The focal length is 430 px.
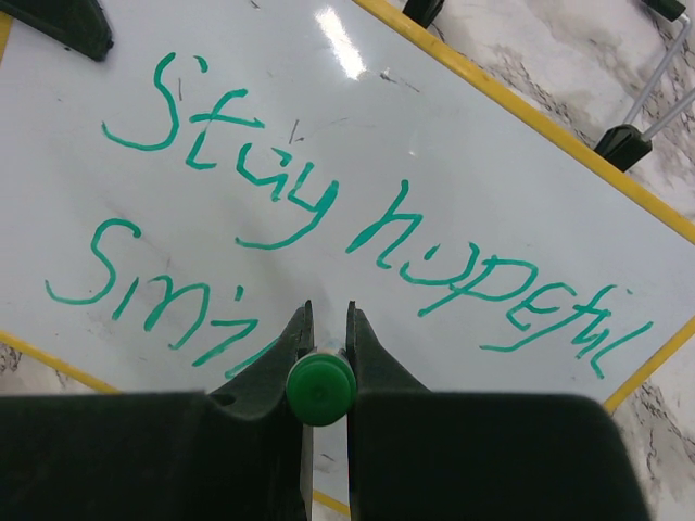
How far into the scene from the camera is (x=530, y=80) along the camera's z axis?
276mm

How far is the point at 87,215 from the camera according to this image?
18.0 centimetres

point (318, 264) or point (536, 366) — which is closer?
point (318, 264)

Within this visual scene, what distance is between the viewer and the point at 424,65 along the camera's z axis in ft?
0.505

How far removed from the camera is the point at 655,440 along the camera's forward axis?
0.854 ft

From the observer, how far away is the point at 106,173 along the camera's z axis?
0.172 metres

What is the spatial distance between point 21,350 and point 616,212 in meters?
0.274

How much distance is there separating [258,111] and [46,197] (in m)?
0.098

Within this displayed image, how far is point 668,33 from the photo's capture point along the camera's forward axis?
0.954 feet

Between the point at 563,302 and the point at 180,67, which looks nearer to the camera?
the point at 180,67

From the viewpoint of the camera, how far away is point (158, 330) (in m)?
0.198

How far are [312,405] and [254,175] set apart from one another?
11.8 centimetres

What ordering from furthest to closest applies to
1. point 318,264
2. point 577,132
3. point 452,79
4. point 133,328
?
1. point 577,132
2. point 133,328
3. point 318,264
4. point 452,79

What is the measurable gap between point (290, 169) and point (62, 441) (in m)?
0.143

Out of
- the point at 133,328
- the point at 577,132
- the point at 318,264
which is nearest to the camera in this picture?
the point at 318,264

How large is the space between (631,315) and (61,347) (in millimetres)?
264

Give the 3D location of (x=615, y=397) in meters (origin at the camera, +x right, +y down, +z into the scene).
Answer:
(0.128, 0.065, 0.203)

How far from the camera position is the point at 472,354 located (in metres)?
0.198

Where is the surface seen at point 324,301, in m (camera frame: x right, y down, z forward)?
(-0.012, 0.017, 0.192)

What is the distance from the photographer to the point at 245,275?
183mm

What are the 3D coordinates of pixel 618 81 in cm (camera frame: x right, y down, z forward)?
(18.0, -12.1, 28.3)

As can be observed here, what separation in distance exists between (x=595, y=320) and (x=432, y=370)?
0.076m
